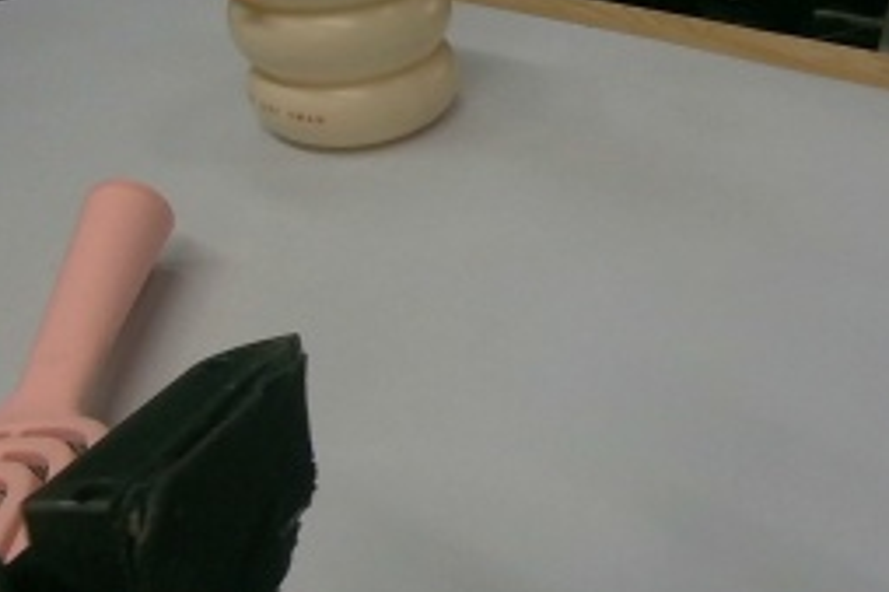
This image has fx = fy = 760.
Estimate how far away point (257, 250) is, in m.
0.303
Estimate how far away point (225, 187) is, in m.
0.339
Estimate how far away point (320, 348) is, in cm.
25.9
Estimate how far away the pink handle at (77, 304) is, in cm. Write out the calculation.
True size ≈ 2.4 cm
Opposite edges: (53, 292), (122, 327)
Size in pixels = sqrt((122 - 53)^2 + (327 - 292)^2) = 77 px
Depth = focal length * true size / size in pixels = 760 * 2.4 / 77 = 23.7 cm
